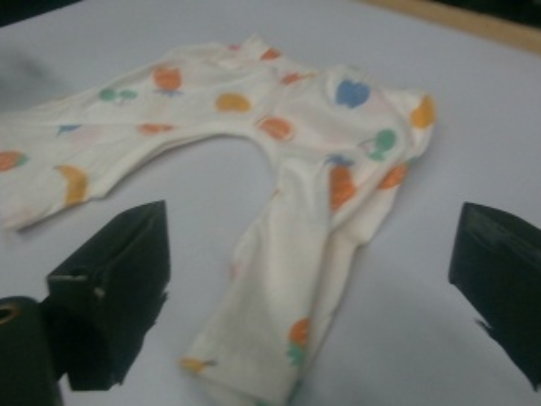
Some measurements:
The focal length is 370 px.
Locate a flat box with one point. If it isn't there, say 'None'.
None
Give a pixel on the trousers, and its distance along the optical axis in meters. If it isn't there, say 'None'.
288,279, 0.197 meters
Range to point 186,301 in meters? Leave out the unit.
0.199
